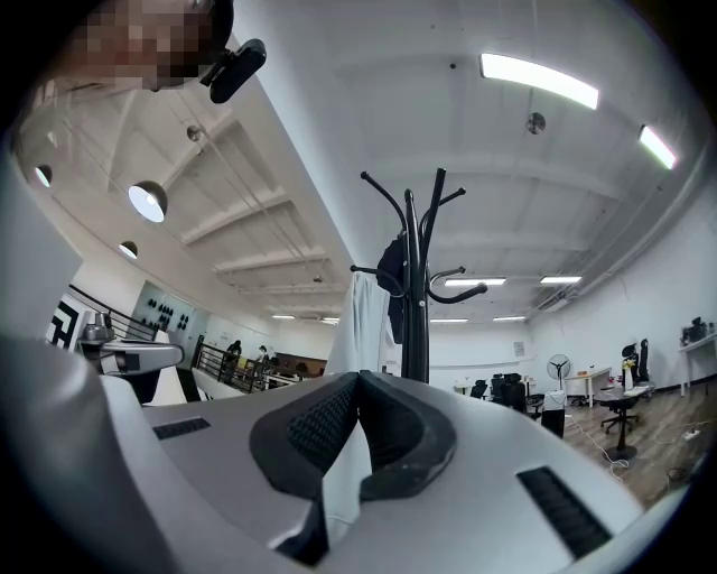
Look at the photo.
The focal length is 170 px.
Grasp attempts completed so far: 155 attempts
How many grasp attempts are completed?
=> 155 grasp attempts have been completed so far.
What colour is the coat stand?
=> Black
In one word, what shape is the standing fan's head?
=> Round
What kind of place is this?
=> An open-plan office or workshop
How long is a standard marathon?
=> About 42.2 kilometres
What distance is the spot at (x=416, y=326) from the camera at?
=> Somewhere near 1.0 ft.
